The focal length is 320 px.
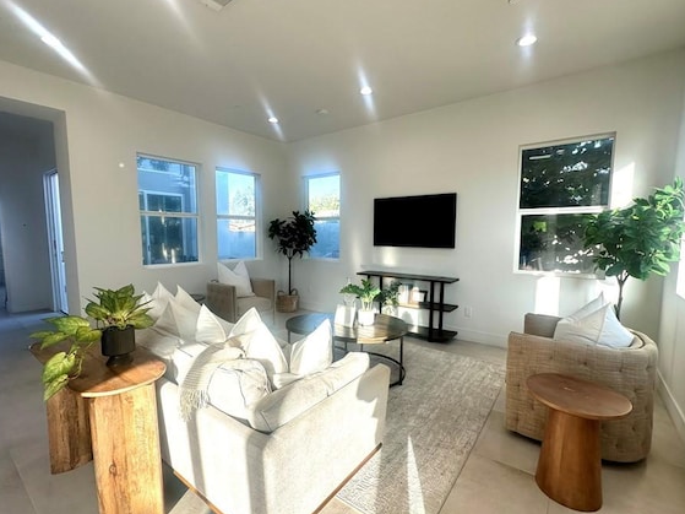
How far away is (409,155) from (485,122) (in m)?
1.03

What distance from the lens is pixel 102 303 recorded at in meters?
1.51

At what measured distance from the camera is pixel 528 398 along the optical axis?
2.11 meters

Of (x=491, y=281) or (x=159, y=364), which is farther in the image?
(x=491, y=281)

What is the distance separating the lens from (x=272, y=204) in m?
5.85

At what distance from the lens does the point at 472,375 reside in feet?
10.2

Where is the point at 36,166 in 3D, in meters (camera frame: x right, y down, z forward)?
(-5.23, -1.54, 5.58)

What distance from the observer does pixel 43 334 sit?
1395 millimetres

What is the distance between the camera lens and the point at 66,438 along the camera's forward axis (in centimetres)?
187

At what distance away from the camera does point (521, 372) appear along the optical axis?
2129 mm

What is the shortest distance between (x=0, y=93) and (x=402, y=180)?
14.5ft

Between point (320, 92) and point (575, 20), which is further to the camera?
point (320, 92)

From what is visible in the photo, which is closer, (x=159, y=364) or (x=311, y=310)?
(x=159, y=364)

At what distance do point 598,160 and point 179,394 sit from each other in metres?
4.25

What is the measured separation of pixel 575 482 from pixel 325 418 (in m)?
1.34

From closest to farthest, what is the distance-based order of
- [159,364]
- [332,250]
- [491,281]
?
[159,364] → [491,281] → [332,250]

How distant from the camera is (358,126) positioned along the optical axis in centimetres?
503

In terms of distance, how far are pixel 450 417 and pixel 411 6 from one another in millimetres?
3024

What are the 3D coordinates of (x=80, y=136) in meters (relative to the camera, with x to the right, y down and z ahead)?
(-2.91, -1.33, 3.63)

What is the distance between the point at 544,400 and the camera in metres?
1.68

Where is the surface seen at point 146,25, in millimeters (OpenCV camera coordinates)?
(-1533, -1805, 2572)

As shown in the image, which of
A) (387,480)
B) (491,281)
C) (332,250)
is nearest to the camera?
(387,480)

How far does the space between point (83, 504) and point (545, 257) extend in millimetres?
4377
